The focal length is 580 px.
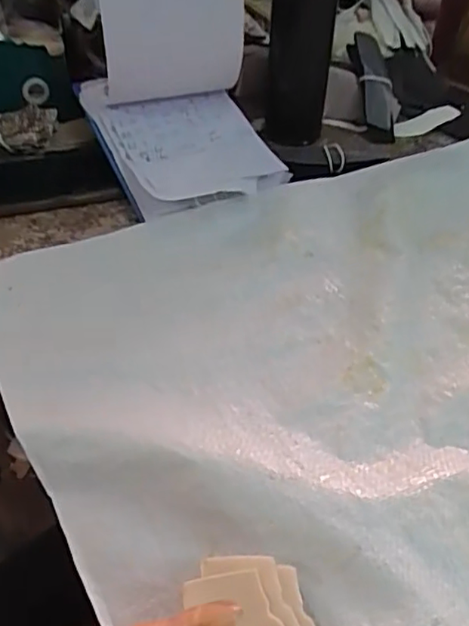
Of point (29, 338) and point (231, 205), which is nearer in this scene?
point (29, 338)

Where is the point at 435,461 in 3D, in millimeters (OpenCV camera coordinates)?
(126, 93, 351)

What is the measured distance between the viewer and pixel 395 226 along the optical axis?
1.764ft

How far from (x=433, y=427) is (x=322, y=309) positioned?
0.13m

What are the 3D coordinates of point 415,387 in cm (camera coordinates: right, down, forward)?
(12.7, 5.3, 39.9)

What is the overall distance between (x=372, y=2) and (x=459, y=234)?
454 mm

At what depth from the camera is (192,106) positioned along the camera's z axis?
2.042 ft

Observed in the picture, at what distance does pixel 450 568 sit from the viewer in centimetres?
29.5

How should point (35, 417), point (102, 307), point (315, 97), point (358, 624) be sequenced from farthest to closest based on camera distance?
1. point (315, 97)
2. point (102, 307)
3. point (35, 417)
4. point (358, 624)

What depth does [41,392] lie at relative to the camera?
37.3cm

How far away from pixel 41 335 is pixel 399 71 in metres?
0.62

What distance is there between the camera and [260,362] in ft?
1.34

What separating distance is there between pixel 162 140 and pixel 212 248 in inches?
5.49

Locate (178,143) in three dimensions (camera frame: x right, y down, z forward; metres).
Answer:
(-0.052, -0.158, 0.574)

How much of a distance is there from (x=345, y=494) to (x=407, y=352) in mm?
145

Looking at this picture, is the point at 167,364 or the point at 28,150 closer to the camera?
the point at 167,364

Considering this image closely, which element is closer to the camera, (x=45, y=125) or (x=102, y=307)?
(x=102, y=307)

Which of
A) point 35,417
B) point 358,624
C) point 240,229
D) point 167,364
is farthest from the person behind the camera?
point 240,229

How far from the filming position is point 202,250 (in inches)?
19.93

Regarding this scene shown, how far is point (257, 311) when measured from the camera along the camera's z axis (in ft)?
1.49

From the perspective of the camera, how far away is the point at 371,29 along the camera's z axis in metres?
0.80

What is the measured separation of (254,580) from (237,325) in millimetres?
208

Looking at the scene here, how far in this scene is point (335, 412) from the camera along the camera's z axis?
37.7cm
